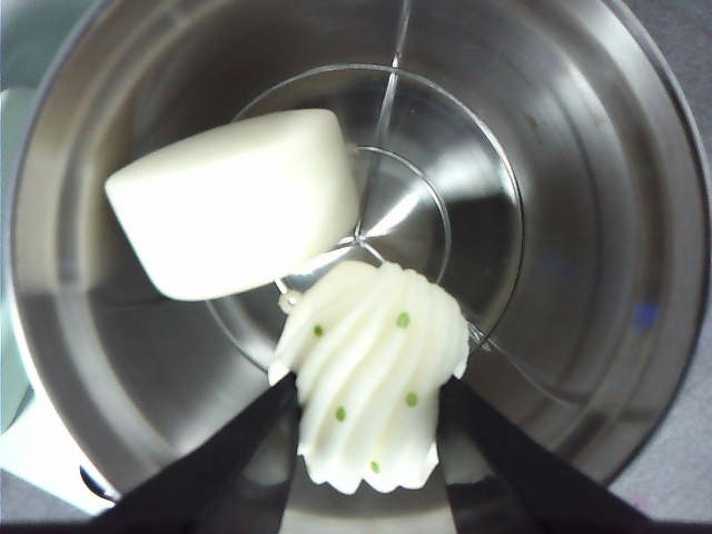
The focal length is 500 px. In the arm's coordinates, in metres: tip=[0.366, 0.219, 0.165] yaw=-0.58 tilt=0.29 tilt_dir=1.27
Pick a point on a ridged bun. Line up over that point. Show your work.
Ridged bun: pixel (373, 379)
Going straight down, the gripper lands at: (368, 385)
Error right in the picture ≈ 0.002 m
Error up in the picture ≈ 0.008 m
Picture right, in the arm's axes = (cos(yaw), sin(yaw)) = (cos(-0.58), sin(-0.58)) = (0.836, -0.548)
Picture up, in the arm's axes = (-sin(yaw), cos(yaw)) = (0.548, 0.836)
Move = error right * picture right + error up * picture up = 0.002 * (0.836, -0.548) + 0.008 * (0.548, 0.836) = (0.006, 0.006) m
Goal = tip + move = (0.366, 0.219) + (0.006, 0.006) = (0.372, 0.225) m
Distance to move = sqrt(0.006^2 + 0.006^2) = 0.008 m
Lined up before the move (within 0.02 m)? 0.008 < 0.02, so yes
